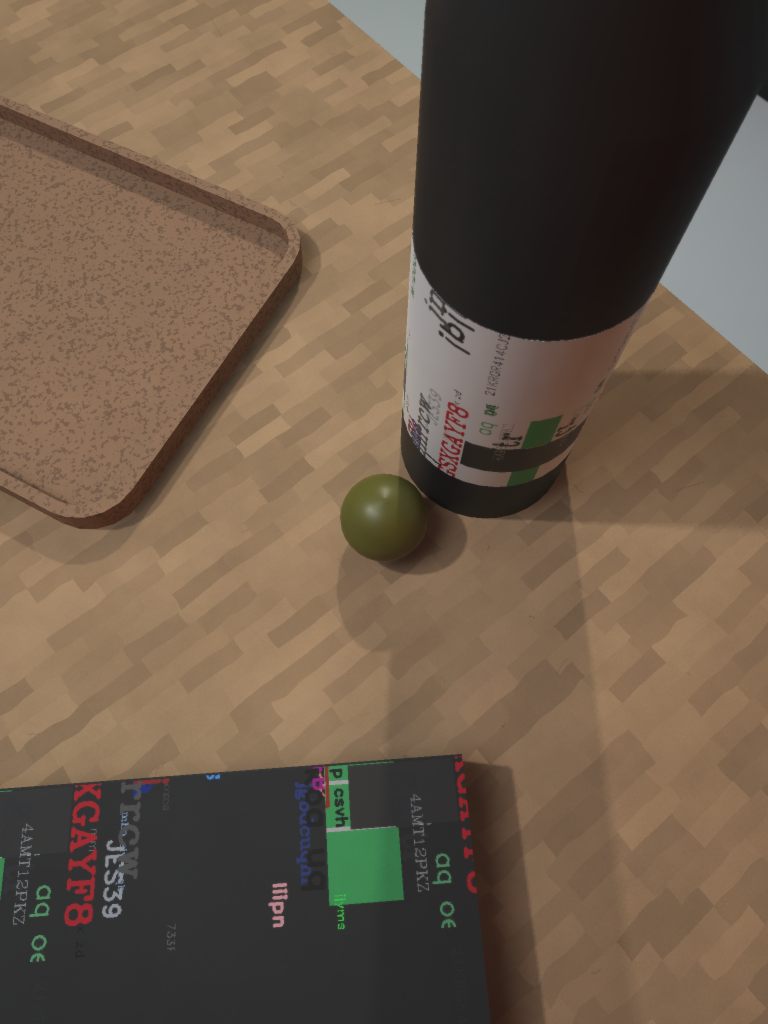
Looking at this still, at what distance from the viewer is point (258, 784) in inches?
11.93

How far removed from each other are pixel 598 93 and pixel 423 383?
148mm

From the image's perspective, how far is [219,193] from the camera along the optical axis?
17.63 inches

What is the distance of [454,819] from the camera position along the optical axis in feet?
0.98

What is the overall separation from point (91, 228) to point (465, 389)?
29.9 cm

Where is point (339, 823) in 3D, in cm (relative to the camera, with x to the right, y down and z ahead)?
(-1.8, 12.5, 29.8)

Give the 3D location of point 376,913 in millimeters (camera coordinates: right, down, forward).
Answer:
(-3, 154, 286)

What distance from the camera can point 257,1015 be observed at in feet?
0.90

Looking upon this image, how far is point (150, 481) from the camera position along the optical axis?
0.39 meters

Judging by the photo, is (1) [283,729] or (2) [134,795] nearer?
(2) [134,795]

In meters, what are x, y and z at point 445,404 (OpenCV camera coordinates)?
(0.025, -0.043, 0.300)

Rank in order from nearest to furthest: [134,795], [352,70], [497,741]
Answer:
[134,795] → [497,741] → [352,70]

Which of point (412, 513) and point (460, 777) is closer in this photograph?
point (460, 777)

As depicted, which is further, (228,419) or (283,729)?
(228,419)

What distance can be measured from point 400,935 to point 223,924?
6.8 centimetres

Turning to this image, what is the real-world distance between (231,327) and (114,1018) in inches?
12.97

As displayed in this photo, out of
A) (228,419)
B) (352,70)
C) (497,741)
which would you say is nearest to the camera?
(497,741)

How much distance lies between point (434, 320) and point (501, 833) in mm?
222

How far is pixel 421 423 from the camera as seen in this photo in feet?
1.09

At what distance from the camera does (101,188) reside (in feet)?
1.53

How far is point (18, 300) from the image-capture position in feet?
1.42

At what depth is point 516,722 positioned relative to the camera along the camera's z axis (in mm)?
347

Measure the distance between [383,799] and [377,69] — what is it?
0.47m
